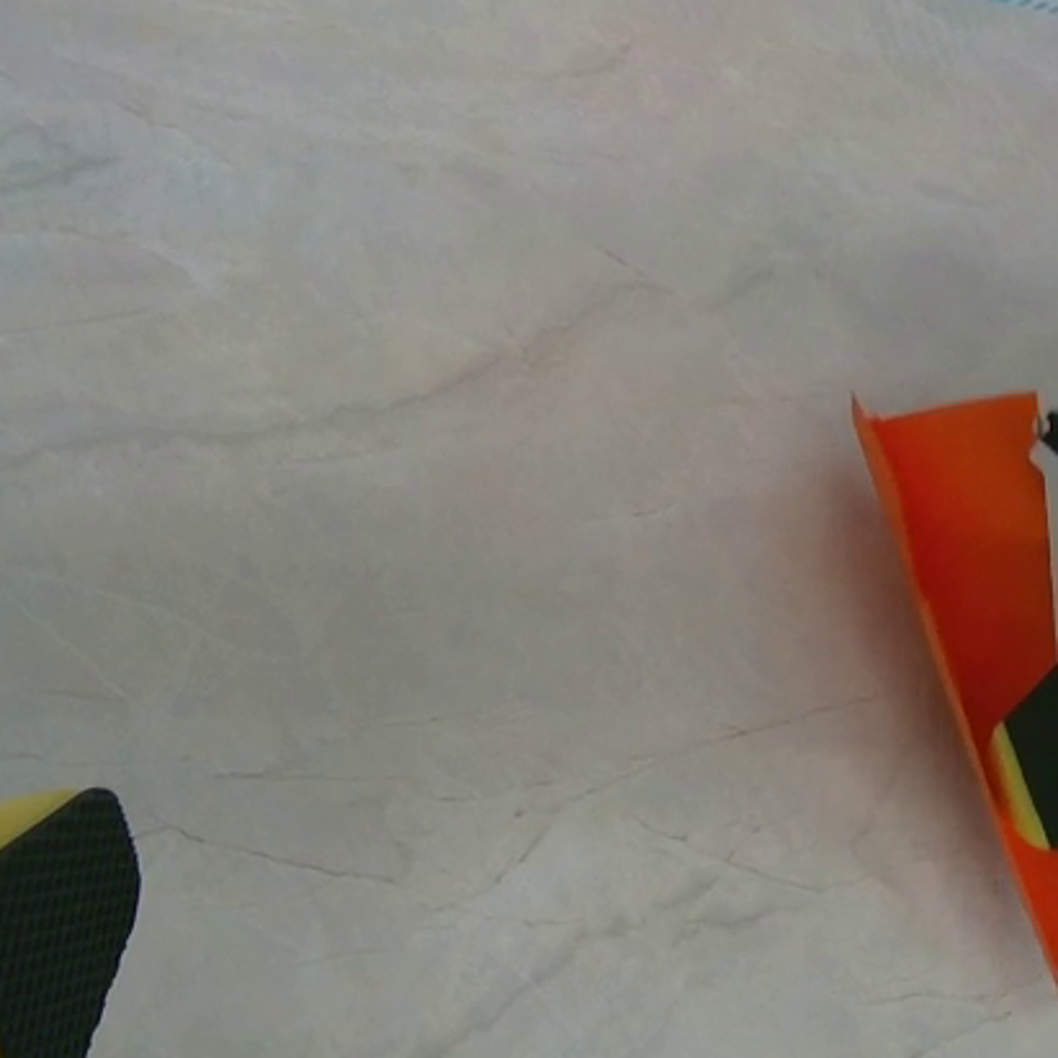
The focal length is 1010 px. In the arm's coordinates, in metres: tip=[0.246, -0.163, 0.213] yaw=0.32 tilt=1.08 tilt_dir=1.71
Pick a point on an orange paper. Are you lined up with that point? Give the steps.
Orange paper: at (958, 487)
Going straight down, the gripper lands at: (358, 1027)
Error right in the image ≈ 0.173 m
Error up in the image ≈ 0.161 m
Image right, in the arm's axes = (cos(yaw), sin(yaw)) = (cos(0.32), sin(0.32)) = (0.949, 0.315)
Image up, in the arm's axes = (-sin(yaw), cos(yaw)) = (-0.315, 0.949)
Move = error right * image right + error up * image up = 0.173 * (0.949, 0.315) + 0.161 * (-0.315, 0.949) = (0.113, 0.207) m
Goal = tip + move = (0.246, -0.163) + (0.113, 0.207) = (0.359, 0.044) m
Distance to move = sqrt(0.113^2 + 0.207^2) = 0.236 m
Lined up (within 0.02 m)? 0.236 >= 0.02, so no
